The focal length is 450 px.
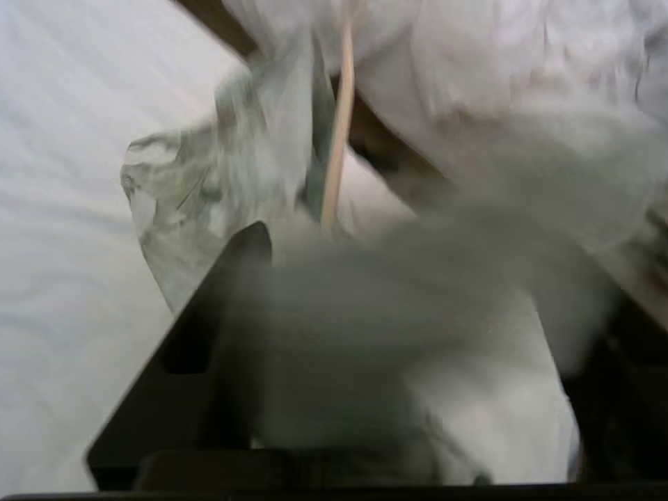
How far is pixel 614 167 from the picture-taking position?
0.872 meters

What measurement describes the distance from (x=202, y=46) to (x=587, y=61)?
30.12 inches

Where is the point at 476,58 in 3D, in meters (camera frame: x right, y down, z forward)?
(0.285, -0.382, 0.886)

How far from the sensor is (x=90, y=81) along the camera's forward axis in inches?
22.62

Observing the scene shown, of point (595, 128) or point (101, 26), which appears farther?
point (595, 128)

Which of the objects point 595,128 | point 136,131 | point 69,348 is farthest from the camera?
point 595,128

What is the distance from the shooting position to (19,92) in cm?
54.1

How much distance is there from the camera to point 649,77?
38.69 inches

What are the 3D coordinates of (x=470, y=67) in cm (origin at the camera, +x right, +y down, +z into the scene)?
(27.5, -36.9, 89.7)

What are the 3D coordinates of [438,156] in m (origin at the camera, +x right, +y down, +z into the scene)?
(0.258, -0.235, 1.110)

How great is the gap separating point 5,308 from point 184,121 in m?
0.291

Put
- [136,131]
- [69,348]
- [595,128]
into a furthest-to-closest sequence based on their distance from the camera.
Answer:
[595,128]
[136,131]
[69,348]

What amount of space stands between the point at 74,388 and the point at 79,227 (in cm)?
16.5

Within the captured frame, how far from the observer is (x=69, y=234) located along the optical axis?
0.463 meters

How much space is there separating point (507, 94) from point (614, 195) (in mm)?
299

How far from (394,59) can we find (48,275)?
854 mm

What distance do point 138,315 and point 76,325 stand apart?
0.051 metres

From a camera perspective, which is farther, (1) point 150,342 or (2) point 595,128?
(2) point 595,128

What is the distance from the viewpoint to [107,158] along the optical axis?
520mm

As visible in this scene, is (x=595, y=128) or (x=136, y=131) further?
(x=595, y=128)

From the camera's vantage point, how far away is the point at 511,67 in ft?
2.876

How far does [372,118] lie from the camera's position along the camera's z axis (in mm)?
1183

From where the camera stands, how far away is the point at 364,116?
3.909ft
